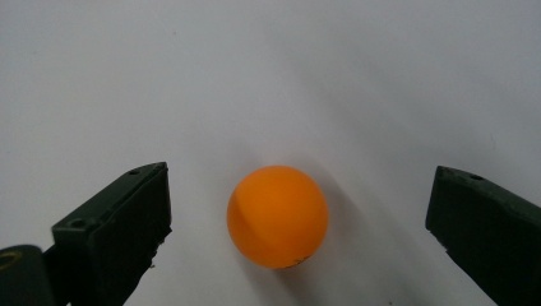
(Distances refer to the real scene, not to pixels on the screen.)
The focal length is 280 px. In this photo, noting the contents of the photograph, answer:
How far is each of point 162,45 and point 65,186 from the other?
103 millimetres

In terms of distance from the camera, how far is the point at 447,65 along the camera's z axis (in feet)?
0.48

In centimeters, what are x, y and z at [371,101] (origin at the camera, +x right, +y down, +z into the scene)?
(5.3, -2.7, 14.5)

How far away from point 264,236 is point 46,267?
6.5 centimetres

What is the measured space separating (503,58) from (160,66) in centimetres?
19.1

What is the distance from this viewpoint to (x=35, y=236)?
150mm

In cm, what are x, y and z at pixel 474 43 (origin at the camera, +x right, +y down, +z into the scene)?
(10.9, -5.8, 14.7)

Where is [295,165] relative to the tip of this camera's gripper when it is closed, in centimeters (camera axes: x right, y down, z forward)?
(0.4, 0.0, 2.8)

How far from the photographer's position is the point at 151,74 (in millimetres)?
172

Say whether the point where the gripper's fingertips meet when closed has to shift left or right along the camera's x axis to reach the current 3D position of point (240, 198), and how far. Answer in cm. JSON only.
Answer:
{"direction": "left", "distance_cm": 2.1}

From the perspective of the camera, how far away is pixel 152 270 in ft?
0.44

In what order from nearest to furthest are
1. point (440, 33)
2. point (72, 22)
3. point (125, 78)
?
point (440, 33), point (125, 78), point (72, 22)

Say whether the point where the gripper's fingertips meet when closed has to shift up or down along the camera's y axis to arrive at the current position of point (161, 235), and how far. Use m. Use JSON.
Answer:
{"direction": "down", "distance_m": 0.018}

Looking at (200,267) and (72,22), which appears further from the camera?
(72,22)

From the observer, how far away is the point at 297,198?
102 millimetres

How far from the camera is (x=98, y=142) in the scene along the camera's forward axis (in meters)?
0.16

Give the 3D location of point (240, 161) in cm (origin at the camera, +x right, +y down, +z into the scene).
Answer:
(-1.5, 0.4, 14.5)

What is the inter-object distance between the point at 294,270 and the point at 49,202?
142 millimetres

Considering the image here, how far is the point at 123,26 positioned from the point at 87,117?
0.07 metres

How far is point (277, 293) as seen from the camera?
0.407 ft

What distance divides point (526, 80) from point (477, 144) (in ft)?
0.14

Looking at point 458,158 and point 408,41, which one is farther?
point 408,41

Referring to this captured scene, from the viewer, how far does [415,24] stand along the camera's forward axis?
15.5 cm

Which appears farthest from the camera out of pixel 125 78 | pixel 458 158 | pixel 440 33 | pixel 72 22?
pixel 72 22

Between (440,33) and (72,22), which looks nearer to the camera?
(440,33)

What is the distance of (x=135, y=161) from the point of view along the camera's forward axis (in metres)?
0.15

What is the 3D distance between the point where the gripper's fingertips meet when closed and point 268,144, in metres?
0.04
